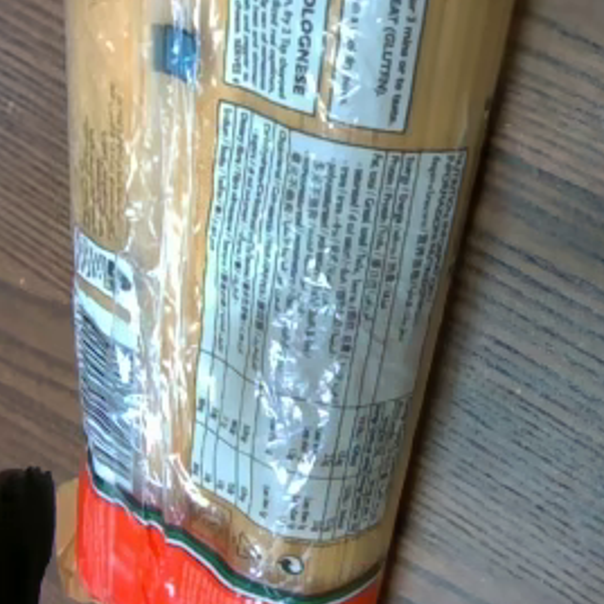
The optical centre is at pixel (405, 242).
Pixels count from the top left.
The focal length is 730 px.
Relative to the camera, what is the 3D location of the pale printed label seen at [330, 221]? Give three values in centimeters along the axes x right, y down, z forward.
(-1.2, -0.3, 11.6)
